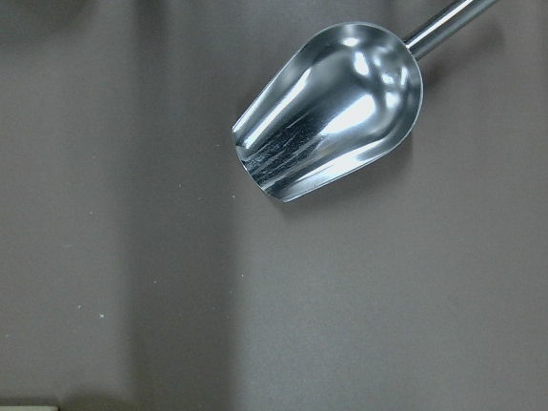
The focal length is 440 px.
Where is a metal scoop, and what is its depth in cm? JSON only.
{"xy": [330, 113], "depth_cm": 32.7}
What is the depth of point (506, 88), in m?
0.343
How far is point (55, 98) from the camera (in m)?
0.348
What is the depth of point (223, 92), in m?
0.346
